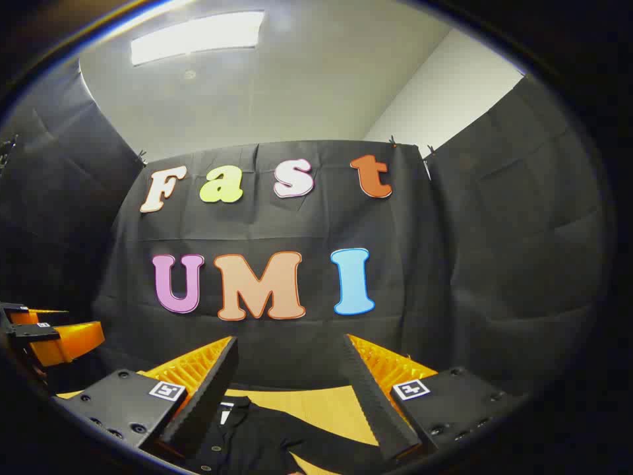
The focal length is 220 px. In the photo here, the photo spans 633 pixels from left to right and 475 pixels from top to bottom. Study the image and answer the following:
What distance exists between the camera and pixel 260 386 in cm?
65.6

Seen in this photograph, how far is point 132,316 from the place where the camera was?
0.688 metres

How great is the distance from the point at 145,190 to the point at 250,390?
1.305 metres

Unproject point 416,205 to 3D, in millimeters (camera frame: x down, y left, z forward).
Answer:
(-185, -490, 978)

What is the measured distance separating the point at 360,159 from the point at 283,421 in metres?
1.299

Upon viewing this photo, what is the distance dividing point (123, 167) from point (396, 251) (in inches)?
58.05

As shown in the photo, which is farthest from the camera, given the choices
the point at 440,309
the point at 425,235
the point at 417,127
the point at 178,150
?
the point at 178,150

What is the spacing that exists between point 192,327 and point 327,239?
711mm

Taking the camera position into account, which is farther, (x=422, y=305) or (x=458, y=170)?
(x=458, y=170)

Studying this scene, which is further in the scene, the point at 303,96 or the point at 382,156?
the point at 303,96

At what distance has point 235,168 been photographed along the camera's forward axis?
1.020 m

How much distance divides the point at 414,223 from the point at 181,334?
1.171 metres

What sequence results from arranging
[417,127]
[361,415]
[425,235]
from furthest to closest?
[417,127]
[425,235]
[361,415]

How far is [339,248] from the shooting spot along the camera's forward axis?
88.1 centimetres

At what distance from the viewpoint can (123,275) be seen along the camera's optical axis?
764 mm

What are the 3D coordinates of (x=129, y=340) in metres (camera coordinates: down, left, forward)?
(0.551, 0.894, 0.634)

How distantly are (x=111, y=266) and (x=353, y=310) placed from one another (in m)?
1.254

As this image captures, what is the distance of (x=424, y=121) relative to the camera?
1.298 metres

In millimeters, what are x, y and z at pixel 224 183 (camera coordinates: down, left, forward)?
(-314, 443, 982)

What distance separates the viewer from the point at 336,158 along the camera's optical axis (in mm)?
1065

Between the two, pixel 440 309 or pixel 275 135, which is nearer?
pixel 440 309

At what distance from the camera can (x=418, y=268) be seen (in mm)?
864

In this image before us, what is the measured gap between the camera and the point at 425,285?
837 mm
